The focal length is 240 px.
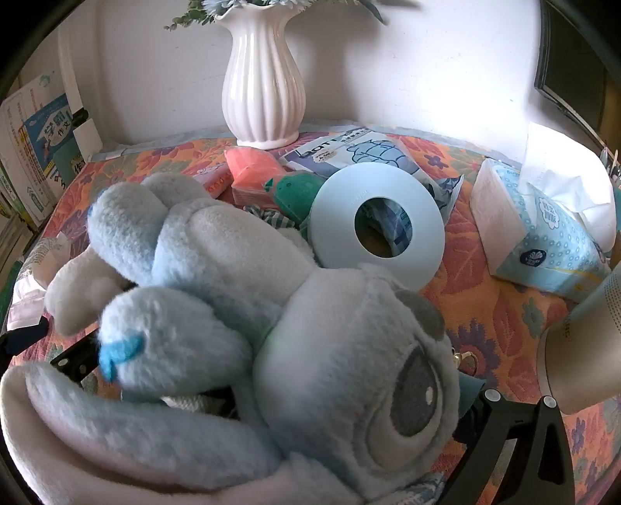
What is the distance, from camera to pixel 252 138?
8.57 inches

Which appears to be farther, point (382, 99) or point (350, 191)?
point (382, 99)

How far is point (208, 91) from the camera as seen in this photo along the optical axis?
0.258 meters

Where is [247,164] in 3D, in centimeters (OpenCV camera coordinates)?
(-4.9, -8.2, 15.8)

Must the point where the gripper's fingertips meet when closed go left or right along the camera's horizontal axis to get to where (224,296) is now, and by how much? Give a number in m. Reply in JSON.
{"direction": "left", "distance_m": 0.020}

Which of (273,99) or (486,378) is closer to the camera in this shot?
(486,378)

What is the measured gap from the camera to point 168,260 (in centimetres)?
4.8

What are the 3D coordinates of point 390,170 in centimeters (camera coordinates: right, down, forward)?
(3.7, -5.1, 10.4)

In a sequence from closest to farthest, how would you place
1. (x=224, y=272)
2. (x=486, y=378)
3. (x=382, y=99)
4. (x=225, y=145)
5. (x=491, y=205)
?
(x=224, y=272)
(x=486, y=378)
(x=491, y=205)
(x=225, y=145)
(x=382, y=99)

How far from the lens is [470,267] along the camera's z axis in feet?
0.444

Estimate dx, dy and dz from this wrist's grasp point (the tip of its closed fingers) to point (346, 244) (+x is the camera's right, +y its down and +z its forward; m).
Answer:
(0.014, -0.050, -0.026)

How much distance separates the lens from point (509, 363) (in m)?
0.096

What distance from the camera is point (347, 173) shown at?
0.334 ft

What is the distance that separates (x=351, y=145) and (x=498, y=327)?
0.157 m

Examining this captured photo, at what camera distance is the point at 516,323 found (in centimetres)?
11.0

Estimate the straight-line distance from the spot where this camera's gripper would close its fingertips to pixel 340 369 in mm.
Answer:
90

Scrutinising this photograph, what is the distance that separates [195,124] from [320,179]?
0.319 m

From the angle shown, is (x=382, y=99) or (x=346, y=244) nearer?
(x=346, y=244)

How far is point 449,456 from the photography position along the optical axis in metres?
0.073

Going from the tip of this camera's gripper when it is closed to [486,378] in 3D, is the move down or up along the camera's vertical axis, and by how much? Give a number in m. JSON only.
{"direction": "down", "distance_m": 0.018}

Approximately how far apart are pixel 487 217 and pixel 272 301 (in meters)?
0.172

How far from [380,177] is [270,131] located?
16.4cm

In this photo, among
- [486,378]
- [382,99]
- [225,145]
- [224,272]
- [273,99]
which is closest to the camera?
[224,272]

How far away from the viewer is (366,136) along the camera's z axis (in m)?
0.154

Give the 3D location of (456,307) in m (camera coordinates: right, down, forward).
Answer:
(0.083, 0.018, 0.119)

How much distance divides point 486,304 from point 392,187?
93mm
